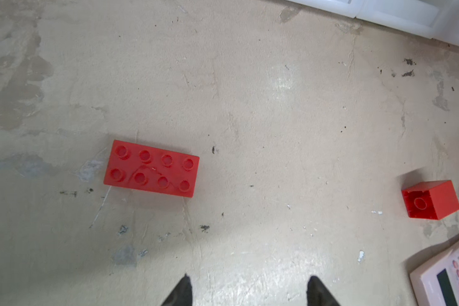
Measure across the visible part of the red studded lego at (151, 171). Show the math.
Physical size ≈ 3.1 cm
Edges: (148, 190), (156, 148)
Apparent size = √((156 − 148)² + (190 − 148)²) = 43 px
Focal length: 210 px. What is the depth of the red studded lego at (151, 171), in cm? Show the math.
Depth = focal length × physical size / apparent size = 210 × 3.1 / 43 = 15.1 cm
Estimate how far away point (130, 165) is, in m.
0.159
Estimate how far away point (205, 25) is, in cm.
21.2
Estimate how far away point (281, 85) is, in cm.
22.8
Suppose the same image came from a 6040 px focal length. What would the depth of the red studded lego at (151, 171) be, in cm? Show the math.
Depth = focal length × physical size / apparent size = 6040 × 3.1 / 43 = 435.4 cm
